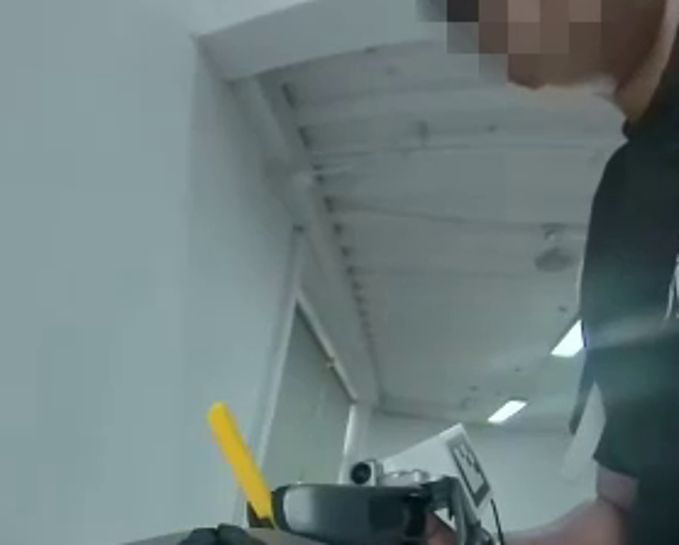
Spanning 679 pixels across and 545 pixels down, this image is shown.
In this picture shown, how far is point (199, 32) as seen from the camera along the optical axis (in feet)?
3.63

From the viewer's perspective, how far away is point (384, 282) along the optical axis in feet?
9.49

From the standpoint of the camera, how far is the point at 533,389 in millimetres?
4330

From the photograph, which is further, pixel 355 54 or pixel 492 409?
pixel 492 409

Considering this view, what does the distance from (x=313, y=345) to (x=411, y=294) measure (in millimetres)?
885

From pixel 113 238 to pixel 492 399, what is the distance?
201.58 inches

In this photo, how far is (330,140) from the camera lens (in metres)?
1.84

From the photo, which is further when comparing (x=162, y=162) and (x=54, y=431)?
(x=162, y=162)

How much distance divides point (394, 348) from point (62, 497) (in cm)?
358.8

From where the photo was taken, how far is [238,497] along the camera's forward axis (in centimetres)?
138.8

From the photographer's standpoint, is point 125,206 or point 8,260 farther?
point 125,206

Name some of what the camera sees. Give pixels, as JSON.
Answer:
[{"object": "knife", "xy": [238, 458]}]

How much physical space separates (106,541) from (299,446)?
94.83 inches

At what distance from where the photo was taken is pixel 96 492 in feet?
2.01

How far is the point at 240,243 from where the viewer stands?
139.9cm

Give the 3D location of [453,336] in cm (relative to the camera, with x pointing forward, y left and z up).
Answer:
(349.6, -104.7, -55.0)

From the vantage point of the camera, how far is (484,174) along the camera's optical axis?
1922 mm

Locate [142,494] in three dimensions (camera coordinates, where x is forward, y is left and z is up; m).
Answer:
(0.772, 0.495, -0.601)
